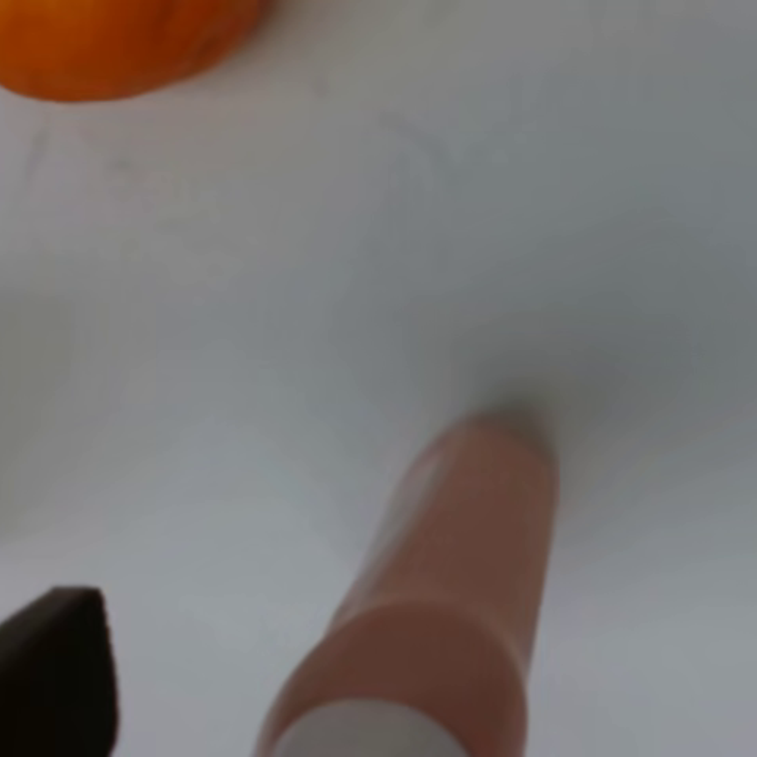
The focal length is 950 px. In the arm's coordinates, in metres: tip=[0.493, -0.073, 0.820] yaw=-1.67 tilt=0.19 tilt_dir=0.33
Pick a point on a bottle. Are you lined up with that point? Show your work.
Bottle: pixel (445, 585)
Spot straight below the gripper: (507, 436)
Gap right in the image ≈ -0.008 m
Gap up in the image ≈ -0.007 m
Image right, in the arm's axes = (cos(yaw), sin(yaw)) = (cos(-1.67), sin(-1.67)) = (-0.099, -0.995)
Image up, in the arm's axes = (-sin(yaw), cos(yaw)) = (0.995, -0.099)
Move = gap right · image right + gap up · image up = -0.008 · (-0.099, -0.995) + (-0.007) · (0.995, -0.099) = (-0.006, 0.009) m
Target = tip + move = (0.493, -0.073) + (-0.006, 0.009) = (0.487, -0.064) m
Distance to move = √((-0.006)² + 0.009²) = 0.011 m
Lined up (within 0.02 m)? 0.011 < 0.02, so yes
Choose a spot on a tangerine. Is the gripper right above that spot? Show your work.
Tangerine: pixel (95, 38)
Spot straight below the gripper: (507, 436)
Gap right in the image ≈ -0.065 m
Gap up in the image ≈ 0.077 m
Image right, in the arm's axes = (cos(yaw), sin(yaw)) = (cos(-1.67), sin(-1.67)) = (-0.099, -0.995)
Image up, in the arm's axes = (-sin(yaw), cos(yaw)) = (0.995, -0.099)
Move = gap right · image right + gap up · image up = -0.065 · (-0.099, -0.995) + 0.077 · (0.995, -0.099) = (0.083, 0.057) m
Target = tip + move = (0.493, -0.073) + (0.083, 0.057) = (0.576, -0.016) m
Distance to move = √(0.083² + 0.057²) = 0.101 m
Lined up (within 0.02 m)? 0.101 ≥ 0.02, so no
